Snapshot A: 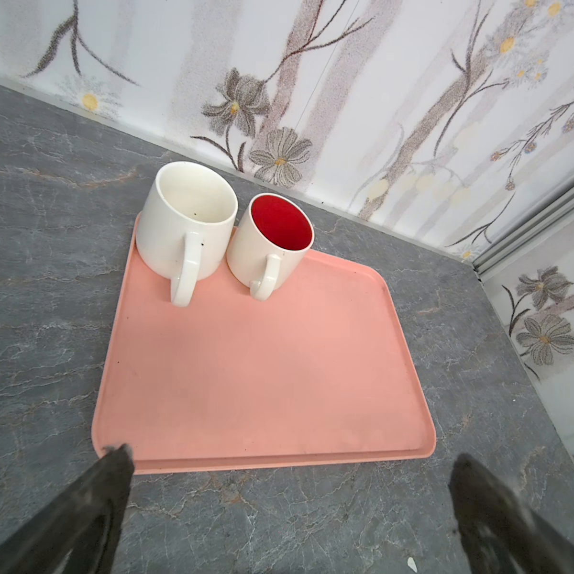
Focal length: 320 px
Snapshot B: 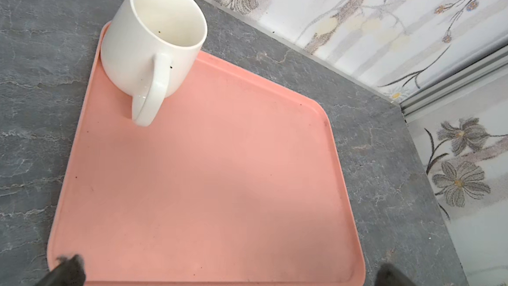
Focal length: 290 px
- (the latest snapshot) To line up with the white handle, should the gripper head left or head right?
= left
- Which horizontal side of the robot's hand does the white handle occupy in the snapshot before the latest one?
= left
